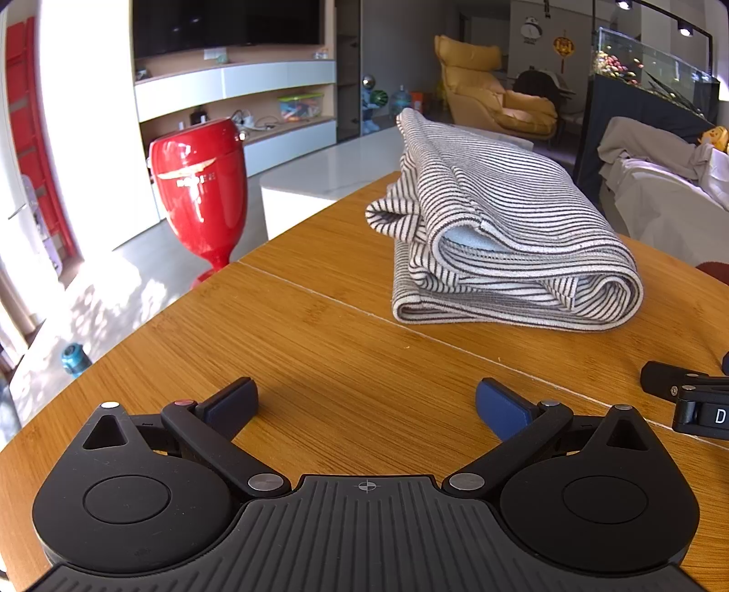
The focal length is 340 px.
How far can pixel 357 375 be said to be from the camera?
0.168 meters

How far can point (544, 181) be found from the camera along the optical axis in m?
0.205

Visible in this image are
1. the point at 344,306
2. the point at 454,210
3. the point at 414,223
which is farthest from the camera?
the point at 344,306

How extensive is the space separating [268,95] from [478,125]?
1.466 metres

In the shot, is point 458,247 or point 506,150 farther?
point 506,150

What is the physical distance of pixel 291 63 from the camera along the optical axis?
6.144ft

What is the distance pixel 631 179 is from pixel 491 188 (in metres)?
1.371

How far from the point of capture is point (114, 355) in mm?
170

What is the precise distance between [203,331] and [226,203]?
0.700 m

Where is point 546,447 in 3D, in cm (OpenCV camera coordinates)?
(4.7, 3.8, 7.5)

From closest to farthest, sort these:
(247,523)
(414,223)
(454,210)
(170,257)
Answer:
(247,523), (454,210), (414,223), (170,257)

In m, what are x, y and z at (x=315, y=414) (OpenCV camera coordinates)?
(-0.023, 0.051, 0.150)

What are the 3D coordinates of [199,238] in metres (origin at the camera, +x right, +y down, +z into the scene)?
(-0.438, -0.168, 0.814)

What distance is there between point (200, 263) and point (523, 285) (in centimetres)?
123.1

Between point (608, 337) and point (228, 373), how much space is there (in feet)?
0.757

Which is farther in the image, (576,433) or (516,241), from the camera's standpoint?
(516,241)

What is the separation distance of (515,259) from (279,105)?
2589 millimetres

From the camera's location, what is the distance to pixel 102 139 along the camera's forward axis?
1.058m

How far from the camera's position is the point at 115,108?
1.031 metres

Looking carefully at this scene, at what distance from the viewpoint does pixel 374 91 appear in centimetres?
278.6

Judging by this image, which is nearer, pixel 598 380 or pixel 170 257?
pixel 598 380

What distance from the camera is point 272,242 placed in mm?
273

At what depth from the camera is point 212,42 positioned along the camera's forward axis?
4.525ft
